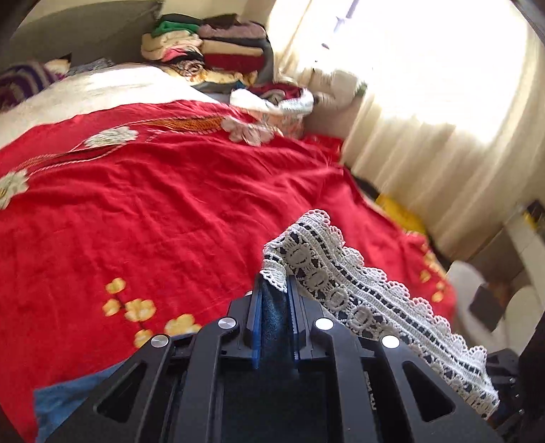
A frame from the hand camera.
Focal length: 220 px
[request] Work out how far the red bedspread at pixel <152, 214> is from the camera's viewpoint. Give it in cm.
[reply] 20.2 cm.
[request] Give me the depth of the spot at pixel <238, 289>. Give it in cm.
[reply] 16.8 cm from the camera.
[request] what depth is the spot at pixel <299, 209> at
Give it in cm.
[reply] I'd estimate 26.1 cm.
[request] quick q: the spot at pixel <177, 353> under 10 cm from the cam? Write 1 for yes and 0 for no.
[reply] 1
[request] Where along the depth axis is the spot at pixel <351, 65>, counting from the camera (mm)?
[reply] Approximately 1286 mm.
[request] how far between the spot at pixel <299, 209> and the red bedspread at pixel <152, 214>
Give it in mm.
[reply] It's about 168 mm.
